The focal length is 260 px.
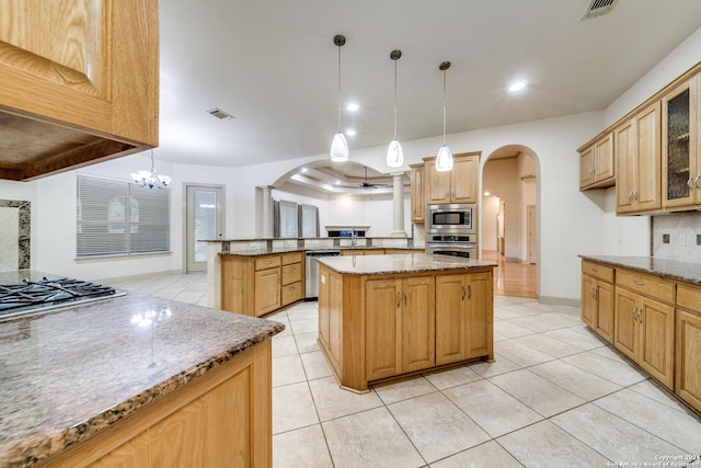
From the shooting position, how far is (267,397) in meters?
0.85

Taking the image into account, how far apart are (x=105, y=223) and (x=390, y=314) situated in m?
6.19

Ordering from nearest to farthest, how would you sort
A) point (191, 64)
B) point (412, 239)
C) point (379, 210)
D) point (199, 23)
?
point (199, 23), point (191, 64), point (412, 239), point (379, 210)

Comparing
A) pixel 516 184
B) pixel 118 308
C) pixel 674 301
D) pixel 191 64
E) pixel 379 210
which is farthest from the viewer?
pixel 379 210

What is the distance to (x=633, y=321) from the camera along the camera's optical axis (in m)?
2.14

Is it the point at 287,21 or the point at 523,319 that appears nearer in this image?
the point at 287,21

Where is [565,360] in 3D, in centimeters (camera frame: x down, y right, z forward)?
(113, 194, 234)

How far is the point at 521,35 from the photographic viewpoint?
2285 millimetres

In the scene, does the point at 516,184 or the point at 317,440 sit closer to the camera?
the point at 317,440

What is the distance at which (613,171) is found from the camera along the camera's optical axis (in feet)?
9.77

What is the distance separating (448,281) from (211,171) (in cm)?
659

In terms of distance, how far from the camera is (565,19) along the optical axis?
2.11m

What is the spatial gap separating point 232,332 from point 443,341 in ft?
6.10

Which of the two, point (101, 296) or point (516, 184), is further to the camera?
point (516, 184)

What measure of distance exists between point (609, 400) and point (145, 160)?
26.2ft

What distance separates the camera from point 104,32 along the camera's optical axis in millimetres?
585

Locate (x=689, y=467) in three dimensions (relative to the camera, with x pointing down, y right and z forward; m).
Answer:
(1.16, 1.69, 1.29)

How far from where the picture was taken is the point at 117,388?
491mm

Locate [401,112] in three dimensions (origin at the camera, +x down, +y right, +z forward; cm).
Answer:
(-174, 73, 371)

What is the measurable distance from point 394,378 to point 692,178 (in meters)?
2.75

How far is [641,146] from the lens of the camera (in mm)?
2510

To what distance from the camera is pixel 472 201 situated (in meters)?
4.05

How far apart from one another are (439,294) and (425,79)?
238 cm
